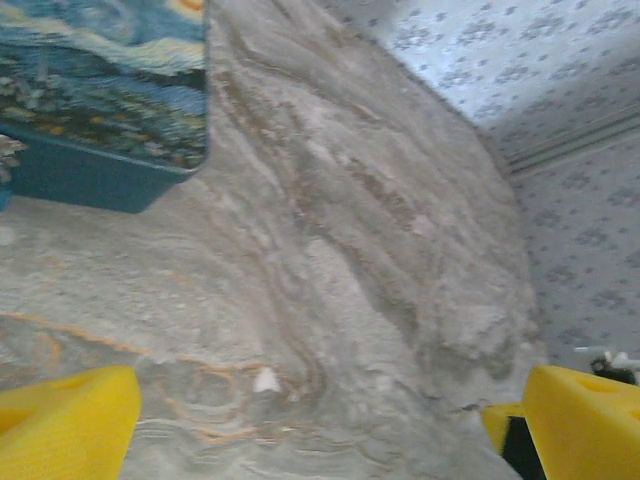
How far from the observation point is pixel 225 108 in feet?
1.026

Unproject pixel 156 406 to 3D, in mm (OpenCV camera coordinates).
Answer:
(-93, 95, 223)

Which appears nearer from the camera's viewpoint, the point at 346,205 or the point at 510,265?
the point at 346,205

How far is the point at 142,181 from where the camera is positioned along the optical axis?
194 millimetres

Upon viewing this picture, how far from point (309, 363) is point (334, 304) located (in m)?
0.059

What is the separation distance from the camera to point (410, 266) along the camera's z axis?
1.484ft

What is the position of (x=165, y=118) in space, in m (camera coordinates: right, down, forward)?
(-0.074, -0.059, 0.189)

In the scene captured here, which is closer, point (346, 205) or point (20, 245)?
point (20, 245)

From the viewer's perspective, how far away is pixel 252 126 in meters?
0.329

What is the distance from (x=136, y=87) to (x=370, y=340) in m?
0.285

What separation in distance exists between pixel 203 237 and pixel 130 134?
0.106 metres

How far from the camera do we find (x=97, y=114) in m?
0.167

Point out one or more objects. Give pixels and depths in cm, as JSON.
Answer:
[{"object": "tin", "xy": [105, 90], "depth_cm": 17.2}, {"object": "small white chip", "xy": [265, 378], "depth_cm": 27.8}]

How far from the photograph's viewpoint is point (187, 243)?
262 mm

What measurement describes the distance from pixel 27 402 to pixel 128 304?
0.164 m

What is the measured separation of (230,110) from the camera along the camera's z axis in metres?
0.316

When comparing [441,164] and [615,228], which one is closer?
[441,164]

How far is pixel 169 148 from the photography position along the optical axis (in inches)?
7.33
